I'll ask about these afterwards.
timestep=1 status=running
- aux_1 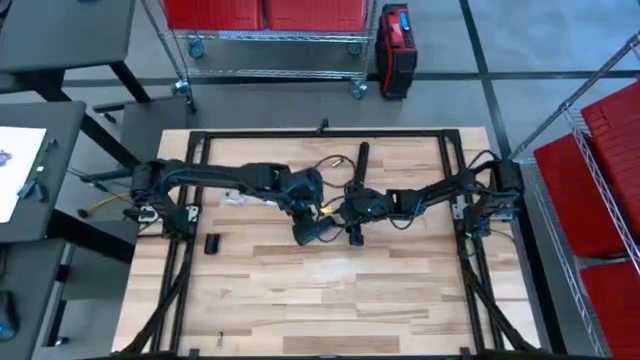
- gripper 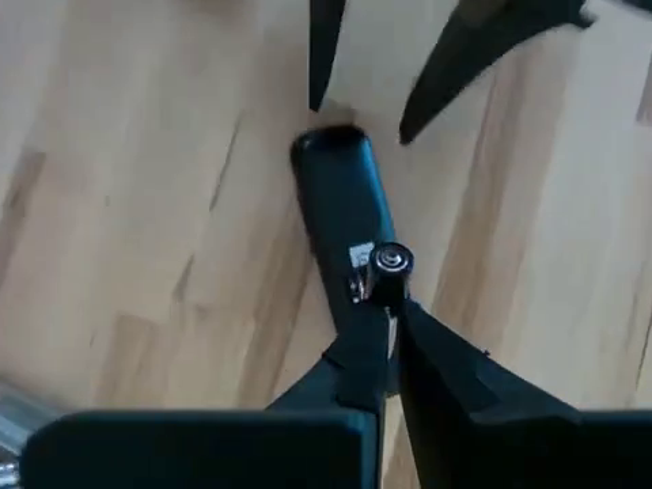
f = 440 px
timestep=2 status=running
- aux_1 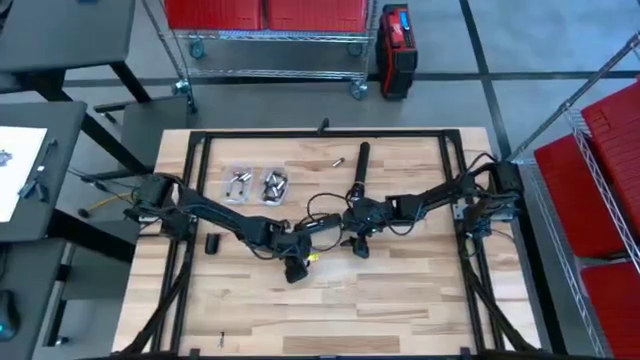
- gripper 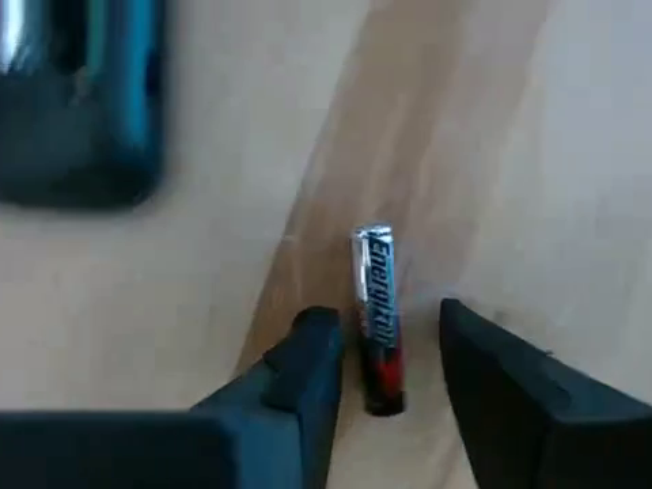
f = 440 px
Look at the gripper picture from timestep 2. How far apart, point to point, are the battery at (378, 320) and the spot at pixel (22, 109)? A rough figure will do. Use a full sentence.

The Euclidean distance from the battery at (378, 320) to the spot at pixel (22, 109) measures 7 cm.

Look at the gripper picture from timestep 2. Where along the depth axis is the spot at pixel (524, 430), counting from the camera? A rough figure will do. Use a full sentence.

The camera is separated from the spot at pixel (524, 430) by 6 cm.

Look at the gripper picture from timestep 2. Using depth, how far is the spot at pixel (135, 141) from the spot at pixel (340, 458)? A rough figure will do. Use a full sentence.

Measured point to point, the spot at pixel (135, 141) and the spot at pixel (340, 458) are 8 cm apart.

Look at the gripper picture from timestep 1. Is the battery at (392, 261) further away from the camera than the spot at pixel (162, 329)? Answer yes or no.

No.

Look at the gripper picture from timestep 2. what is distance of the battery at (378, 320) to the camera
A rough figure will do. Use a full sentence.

The photo places the battery at (378, 320) at a depth of 9 cm.

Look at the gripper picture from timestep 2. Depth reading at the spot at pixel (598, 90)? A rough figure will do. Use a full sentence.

Relative to the camera, the spot at pixel (598, 90) sits at a depth of 9 cm.

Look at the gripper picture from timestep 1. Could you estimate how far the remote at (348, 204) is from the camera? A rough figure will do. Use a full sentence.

The remote at (348, 204) has a depth from the camera of 21 cm.

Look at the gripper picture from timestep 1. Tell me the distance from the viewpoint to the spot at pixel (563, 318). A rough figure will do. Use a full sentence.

The depth of the spot at pixel (563, 318) is 24 cm.

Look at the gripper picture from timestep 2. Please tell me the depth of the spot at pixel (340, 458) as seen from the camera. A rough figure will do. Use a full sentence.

Relative to the camera, the spot at pixel (340, 458) sits at a depth of 10 cm.

